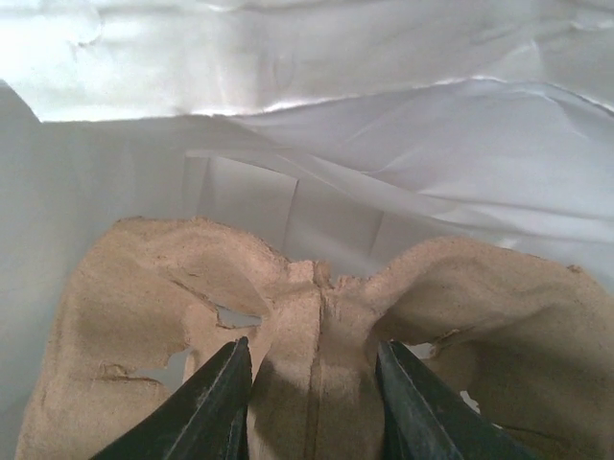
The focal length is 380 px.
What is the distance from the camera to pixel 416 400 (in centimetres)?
6.5

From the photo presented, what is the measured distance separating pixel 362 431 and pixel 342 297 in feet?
0.089

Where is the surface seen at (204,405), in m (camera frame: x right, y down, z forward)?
(-0.017, 0.030, 0.064)

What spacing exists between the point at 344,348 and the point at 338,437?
0.057 ft

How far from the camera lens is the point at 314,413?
2.93 inches

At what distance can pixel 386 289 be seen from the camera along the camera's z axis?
82mm

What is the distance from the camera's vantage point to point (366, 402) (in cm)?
7.8

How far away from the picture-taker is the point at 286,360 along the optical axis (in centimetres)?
7.8

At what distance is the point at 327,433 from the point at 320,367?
13 millimetres

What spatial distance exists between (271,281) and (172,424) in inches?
1.35

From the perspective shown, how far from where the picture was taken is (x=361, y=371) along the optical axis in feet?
0.263

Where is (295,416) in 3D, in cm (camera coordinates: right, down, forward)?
(-0.2, 3.7, 7.4)

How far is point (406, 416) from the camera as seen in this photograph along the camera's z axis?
6.7 centimetres

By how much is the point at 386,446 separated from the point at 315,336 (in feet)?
0.098

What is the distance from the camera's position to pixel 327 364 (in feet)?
0.253

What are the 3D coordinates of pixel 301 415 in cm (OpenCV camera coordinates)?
(0.0, 3.7, 7.4)

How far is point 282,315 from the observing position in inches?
3.23
